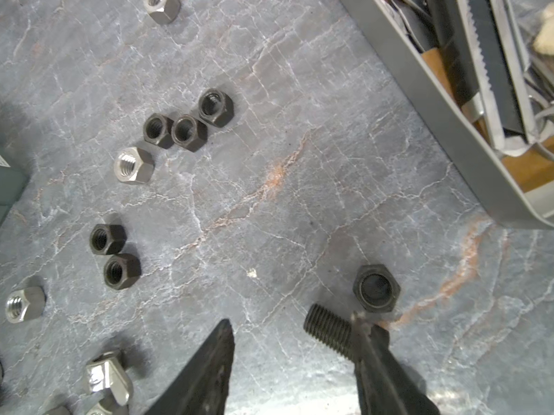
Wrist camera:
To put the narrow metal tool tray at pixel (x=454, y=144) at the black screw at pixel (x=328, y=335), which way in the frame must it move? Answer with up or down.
down
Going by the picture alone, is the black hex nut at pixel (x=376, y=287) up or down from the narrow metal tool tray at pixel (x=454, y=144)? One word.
down
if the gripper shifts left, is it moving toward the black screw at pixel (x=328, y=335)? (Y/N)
N
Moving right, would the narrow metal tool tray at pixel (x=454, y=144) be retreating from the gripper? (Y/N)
Y
